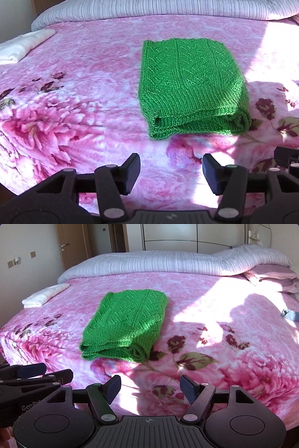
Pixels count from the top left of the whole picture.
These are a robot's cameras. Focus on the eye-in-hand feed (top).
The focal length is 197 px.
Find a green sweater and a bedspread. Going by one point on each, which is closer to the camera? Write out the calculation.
Green sweater: pixel (191, 84), depth ≈ 31.8 cm
Bedspread: pixel (75, 89), depth ≈ 37.7 cm
Depths: 31.8 < 37.7
Closer: green sweater
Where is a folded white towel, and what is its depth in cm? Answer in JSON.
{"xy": [18, 50], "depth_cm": 52.4}
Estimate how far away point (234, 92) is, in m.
0.30
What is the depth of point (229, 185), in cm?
7.9
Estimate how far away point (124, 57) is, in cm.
50.2
